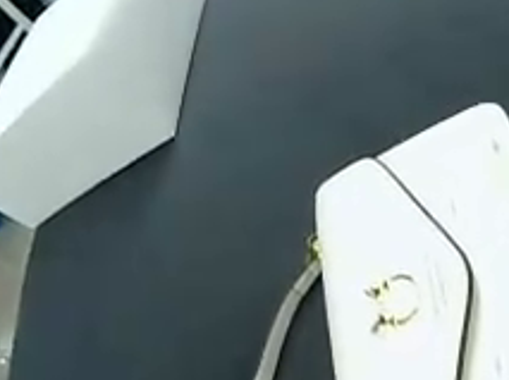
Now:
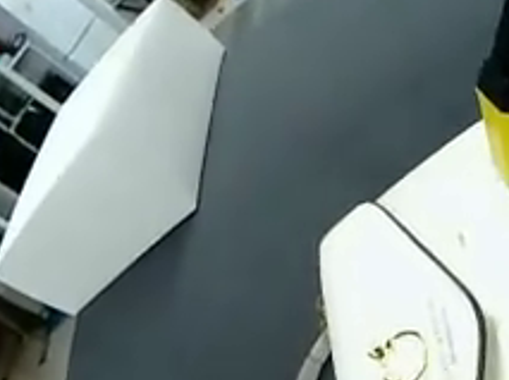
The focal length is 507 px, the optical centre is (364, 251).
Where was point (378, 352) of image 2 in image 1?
[375, 291]
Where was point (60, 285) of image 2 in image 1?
[20, 200]
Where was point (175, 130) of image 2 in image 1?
[162, 56]
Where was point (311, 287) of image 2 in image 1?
[305, 225]
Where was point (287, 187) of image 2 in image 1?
[274, 128]
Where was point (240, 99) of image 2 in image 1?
[227, 33]
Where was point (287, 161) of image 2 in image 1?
[276, 102]
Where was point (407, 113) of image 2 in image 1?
[400, 78]
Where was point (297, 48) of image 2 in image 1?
out of view
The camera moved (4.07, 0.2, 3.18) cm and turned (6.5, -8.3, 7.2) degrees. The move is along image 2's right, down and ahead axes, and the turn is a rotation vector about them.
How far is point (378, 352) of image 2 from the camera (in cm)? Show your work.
In image 1: (375, 291)
Lens distortion: small
With the camera's turn undone = (375, 291) rotated by (-6.5, 8.3, -7.2) degrees = (459, 344)
Disparity in x = 459 - 378 = 81 px
Pixels from centre = 459 - 364 = 95 px
Depth = (focal length * move right - pixels from centre * move ahead) / disparity = (507 * 4.07 - 95 * 3.18) / 81 = (2063.49 - 302.1) / 81 = 1761.39 / 81 = 21.7 cm
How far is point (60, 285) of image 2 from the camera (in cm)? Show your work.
In image 1: (20, 200)
Lens distortion: too large to triangulate
Estimated depth ≈ 59.5 cm
